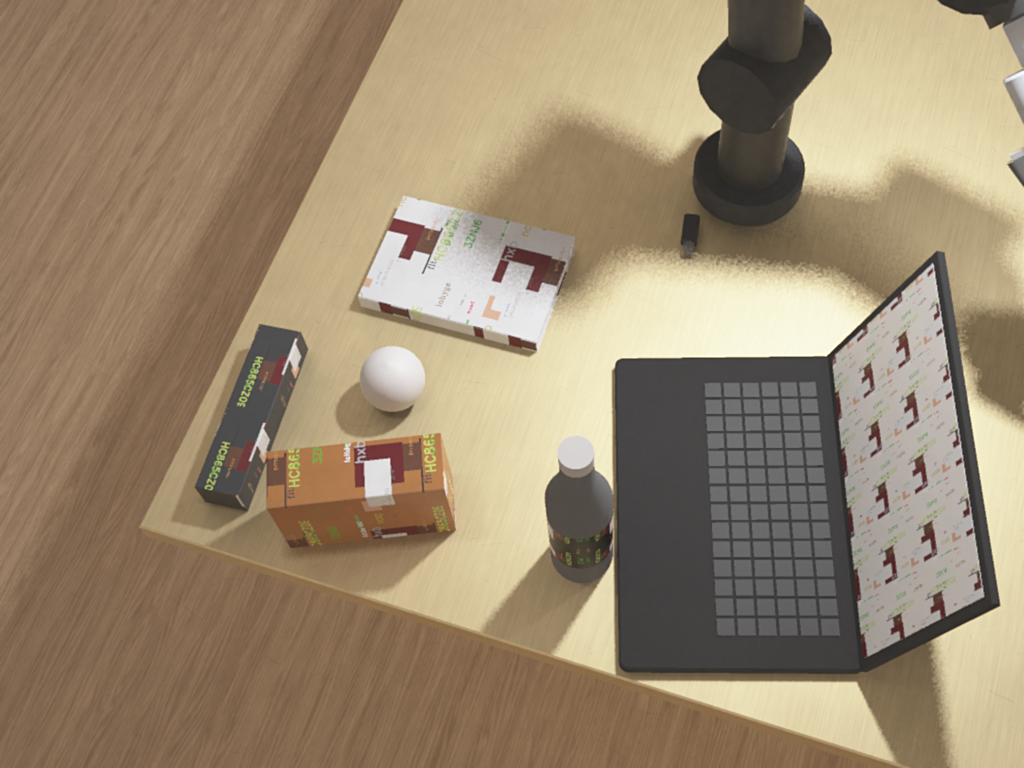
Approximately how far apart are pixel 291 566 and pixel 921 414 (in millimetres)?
609

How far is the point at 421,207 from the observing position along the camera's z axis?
4.687ft

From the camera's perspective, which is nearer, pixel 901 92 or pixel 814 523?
pixel 814 523

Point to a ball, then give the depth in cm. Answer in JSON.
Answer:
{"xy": [392, 378], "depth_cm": 128.0}

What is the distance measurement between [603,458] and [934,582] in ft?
1.158

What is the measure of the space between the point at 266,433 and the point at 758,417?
49.5 cm

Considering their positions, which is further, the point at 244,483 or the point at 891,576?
the point at 244,483

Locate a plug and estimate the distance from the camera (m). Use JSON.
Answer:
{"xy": [690, 234], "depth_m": 1.397}

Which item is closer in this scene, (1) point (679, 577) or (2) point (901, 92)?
(1) point (679, 577)

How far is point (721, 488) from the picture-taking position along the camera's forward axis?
1.254m

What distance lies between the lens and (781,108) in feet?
4.051

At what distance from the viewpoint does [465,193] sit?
1.459 metres

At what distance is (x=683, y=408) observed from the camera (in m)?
1.298

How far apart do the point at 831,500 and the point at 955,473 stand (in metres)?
0.189

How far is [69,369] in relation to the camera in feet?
7.396

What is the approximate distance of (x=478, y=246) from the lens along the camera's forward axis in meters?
1.399

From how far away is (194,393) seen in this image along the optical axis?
2.214 meters

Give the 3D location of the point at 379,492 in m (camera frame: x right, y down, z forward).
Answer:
(-0.121, 0.099, 1.179)

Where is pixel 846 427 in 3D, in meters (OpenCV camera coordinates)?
(0.326, 0.042, 1.253)
